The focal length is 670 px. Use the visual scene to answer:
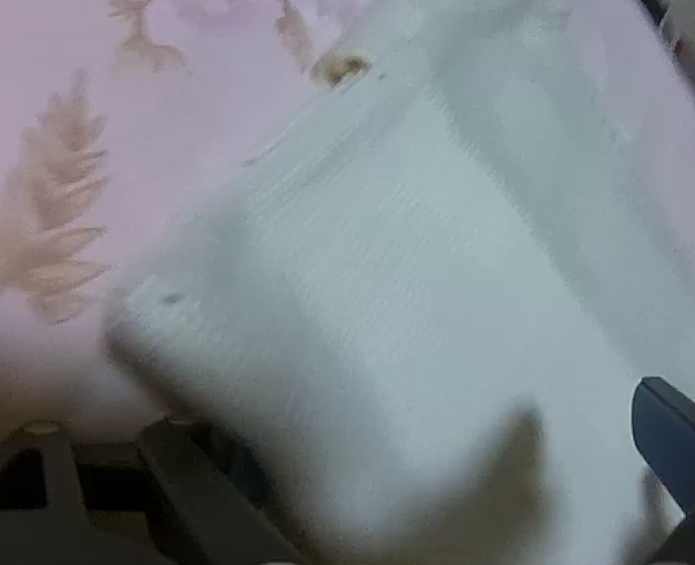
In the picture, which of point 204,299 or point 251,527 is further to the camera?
point 204,299

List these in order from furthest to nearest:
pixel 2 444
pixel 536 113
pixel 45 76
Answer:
pixel 536 113 → pixel 45 76 → pixel 2 444

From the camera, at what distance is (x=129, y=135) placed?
134mm

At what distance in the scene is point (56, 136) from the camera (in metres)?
0.123

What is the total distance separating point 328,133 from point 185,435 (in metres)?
0.093

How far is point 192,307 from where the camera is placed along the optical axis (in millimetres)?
131

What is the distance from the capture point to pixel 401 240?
176 mm

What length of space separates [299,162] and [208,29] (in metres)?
0.042

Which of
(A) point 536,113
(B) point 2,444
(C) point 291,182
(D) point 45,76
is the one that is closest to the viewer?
(B) point 2,444

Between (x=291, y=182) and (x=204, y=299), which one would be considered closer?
(x=204, y=299)

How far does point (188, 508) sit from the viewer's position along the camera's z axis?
0.266 ft

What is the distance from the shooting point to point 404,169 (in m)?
0.183

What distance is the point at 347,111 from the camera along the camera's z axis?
6.89 inches

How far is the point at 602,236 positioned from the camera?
10.17 inches

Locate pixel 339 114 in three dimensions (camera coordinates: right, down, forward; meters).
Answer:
(-0.003, -0.044, 0.174)

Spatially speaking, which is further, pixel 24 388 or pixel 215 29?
pixel 215 29

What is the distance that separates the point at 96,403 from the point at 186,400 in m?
0.019

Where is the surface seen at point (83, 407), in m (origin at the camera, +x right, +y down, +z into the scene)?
(-0.049, 0.023, 0.113)

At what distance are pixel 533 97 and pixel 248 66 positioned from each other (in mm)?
133

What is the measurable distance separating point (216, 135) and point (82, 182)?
3.7 centimetres

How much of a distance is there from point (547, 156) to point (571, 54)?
3.91 inches

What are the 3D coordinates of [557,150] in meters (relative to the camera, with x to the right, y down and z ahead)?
(0.083, -0.052, 0.251)

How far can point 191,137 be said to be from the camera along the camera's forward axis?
0.476 feet
